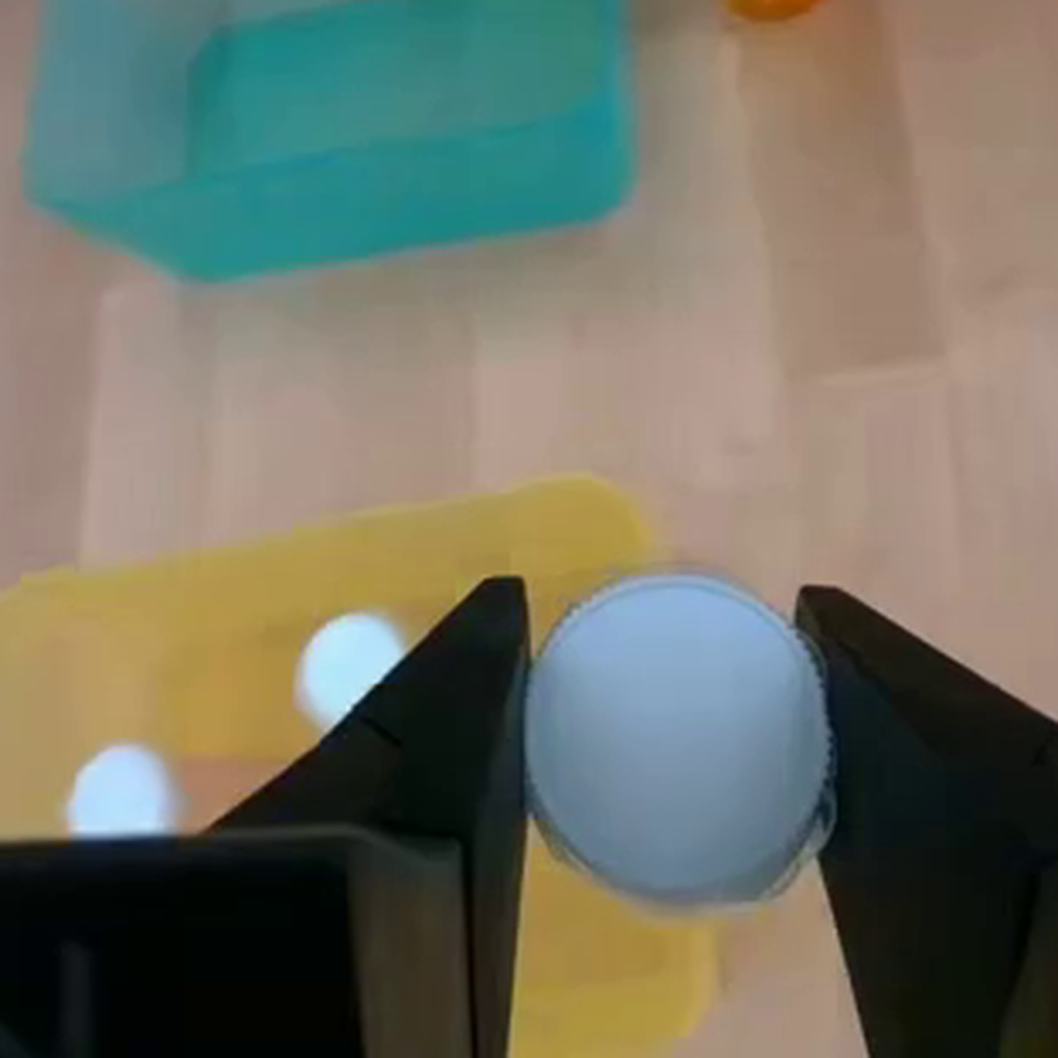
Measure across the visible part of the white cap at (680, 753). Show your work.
True span ≈ 2.7 cm
Opposite edges: (680, 576), (680, 906)
Span in pixels = 906 − 576 = 330 px
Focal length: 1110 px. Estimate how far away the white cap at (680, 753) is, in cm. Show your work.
Distance = focal length × true span ÷ span in pixels = 1110 × 2.7 ÷ 330 = 9.1 cm
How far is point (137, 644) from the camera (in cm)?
33.9
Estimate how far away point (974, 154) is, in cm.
33.7
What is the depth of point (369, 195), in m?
0.34
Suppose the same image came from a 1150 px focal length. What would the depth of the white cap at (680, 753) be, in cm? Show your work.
Distance = focal length × true span ÷ span in pixels = 1150 × 2.7 ÷ 330 = 9.4 cm
